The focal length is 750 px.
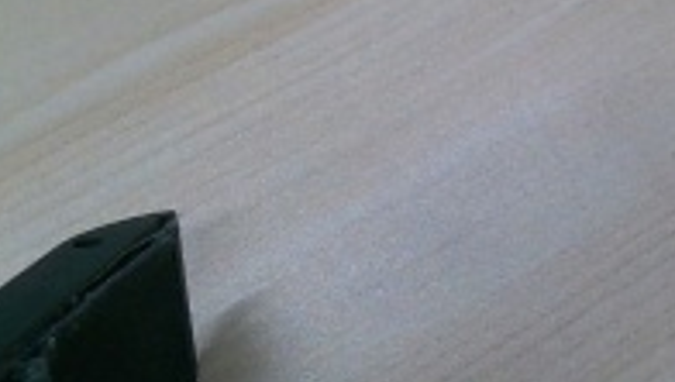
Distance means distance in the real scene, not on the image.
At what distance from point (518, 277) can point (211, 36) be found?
0.219ft

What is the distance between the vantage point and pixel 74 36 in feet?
0.45

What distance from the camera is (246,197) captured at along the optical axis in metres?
0.12

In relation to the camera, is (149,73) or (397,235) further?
(149,73)

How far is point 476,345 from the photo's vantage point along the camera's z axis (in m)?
0.10

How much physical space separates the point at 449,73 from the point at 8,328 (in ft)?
0.25

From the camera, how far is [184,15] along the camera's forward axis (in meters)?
0.14

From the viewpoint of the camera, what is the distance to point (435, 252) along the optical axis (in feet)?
0.36

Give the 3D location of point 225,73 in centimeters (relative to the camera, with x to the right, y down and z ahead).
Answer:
(-1.7, -1.9, 12.9)

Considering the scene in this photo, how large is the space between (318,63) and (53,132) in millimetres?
43

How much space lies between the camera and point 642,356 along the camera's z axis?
9.6cm

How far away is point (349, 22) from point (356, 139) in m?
0.02

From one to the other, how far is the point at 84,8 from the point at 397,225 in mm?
69

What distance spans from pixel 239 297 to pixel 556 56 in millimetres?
63

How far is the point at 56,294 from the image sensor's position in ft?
0.25

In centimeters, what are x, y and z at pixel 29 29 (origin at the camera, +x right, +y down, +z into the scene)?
(-5.1, -2.7, 14.0)

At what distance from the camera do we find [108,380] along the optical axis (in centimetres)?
7.8

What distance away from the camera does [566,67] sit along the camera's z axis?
11.9cm

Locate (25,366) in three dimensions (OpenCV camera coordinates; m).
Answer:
(-0.026, 0.015, 0.069)

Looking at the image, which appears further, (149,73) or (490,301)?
(149,73)
